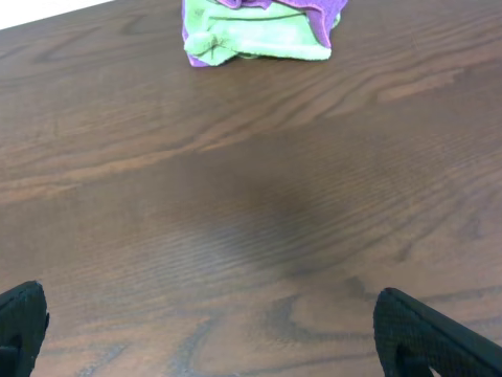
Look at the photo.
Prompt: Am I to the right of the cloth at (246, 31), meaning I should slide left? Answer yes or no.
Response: No.

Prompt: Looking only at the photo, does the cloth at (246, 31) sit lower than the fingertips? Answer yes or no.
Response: No.

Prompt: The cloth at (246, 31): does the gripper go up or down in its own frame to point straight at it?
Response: Up.

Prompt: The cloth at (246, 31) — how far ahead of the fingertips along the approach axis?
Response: 15 in.

